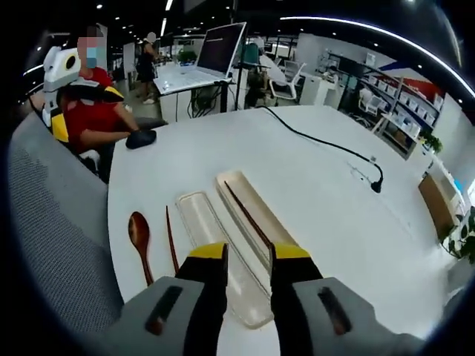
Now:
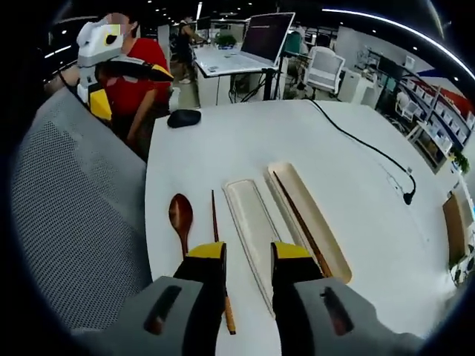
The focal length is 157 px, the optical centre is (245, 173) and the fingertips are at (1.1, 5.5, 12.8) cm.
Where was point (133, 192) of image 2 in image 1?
[97, 214]
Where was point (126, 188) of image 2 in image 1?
[90, 210]
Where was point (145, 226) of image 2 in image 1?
[110, 244]
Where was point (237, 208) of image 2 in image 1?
[190, 220]
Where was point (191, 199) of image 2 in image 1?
[146, 216]
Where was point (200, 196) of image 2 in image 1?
[155, 212]
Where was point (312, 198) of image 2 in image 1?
[265, 204]
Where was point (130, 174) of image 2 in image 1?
[93, 197]
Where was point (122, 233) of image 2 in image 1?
[89, 251]
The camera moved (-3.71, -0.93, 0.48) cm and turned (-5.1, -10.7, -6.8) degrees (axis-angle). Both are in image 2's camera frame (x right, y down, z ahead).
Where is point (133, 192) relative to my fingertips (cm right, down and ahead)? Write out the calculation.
Same point in image 1: (97, 214)
Lens distortion: too large to triangulate
Depth ≈ 24.0 cm
Right of the camera ≈ -21.1 cm
Down from the camera ≈ 3.6 cm
Offset = (right, down, depth) - fingertips = (-21.1, 3.6, 24.0) - (1.1, 5.5, 12.8) = (-22.2, -1.9, 11.2) cm
Would closing now pinch that exact spot? no
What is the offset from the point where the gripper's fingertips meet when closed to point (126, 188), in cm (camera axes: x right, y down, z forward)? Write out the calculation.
Same point in image 1: (90, 210)
Lens distortion: too large to triangulate
Depth ≈ 22.5 cm
Right of the camera ≈ -21.6 cm
Down from the camera ≈ 2.6 cm
Offset = (right, down, depth) - fingertips = (-21.6, 2.6, 22.5) - (1.1, 5.5, 12.8) = (-22.7, -2.9, 9.7) cm
Would closing now pinch that exact spot? no
